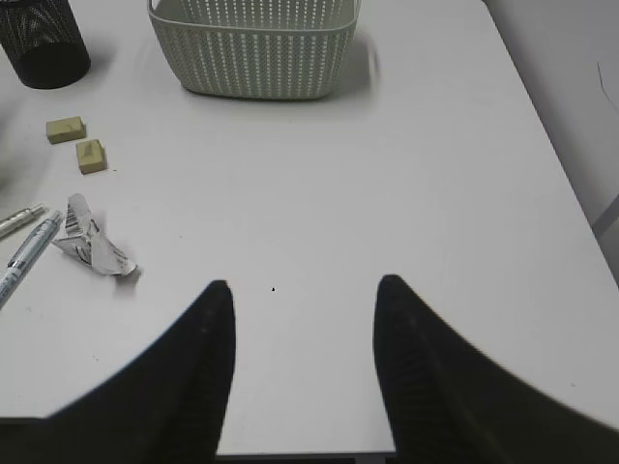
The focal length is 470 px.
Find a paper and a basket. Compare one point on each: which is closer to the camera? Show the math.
Paper: at (84, 244), depth ≈ 38.7 cm
Basket: at (242, 48), depth ≈ 45.0 cm
Depths: 38.7 < 45.0
Answer: paper
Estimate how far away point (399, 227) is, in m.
0.411
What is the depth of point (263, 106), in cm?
50.6
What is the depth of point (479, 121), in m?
0.498
